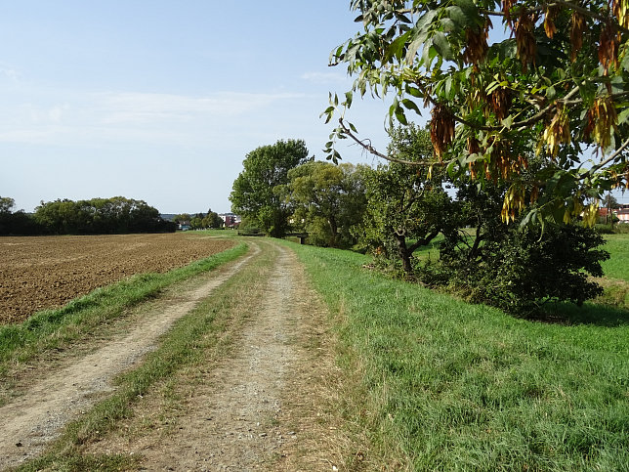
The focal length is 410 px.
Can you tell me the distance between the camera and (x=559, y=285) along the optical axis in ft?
44.1

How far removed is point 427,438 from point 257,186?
6516 cm

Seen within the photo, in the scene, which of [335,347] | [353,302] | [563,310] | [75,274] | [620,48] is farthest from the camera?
[75,274]

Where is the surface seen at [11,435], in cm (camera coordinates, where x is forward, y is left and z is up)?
(450, 331, -217)

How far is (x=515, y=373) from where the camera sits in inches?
201

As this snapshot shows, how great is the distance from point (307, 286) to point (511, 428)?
11614 millimetres

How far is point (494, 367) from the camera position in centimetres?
545

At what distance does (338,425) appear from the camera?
460 centimetres

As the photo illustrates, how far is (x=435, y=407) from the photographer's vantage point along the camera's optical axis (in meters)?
4.23

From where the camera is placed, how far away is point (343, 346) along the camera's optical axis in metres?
7.33

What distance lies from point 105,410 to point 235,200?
216 ft

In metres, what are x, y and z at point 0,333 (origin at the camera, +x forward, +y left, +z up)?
(8.16, 6.20, -1.93)

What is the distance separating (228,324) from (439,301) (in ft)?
18.6

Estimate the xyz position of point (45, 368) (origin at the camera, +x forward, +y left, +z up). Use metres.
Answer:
(6.70, 4.37, -2.16)

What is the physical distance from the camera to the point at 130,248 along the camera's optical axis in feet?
143

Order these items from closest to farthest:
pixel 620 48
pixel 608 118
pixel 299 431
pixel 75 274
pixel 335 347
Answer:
pixel 608 118 → pixel 620 48 → pixel 299 431 → pixel 335 347 → pixel 75 274

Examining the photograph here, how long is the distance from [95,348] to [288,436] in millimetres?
5096

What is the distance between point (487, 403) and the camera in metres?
4.32

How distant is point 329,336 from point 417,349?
244 centimetres

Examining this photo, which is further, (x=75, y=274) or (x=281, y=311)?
(x=75, y=274)

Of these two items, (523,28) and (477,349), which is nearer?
(523,28)

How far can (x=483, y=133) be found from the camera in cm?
332

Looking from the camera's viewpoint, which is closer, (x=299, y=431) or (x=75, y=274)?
(x=299, y=431)
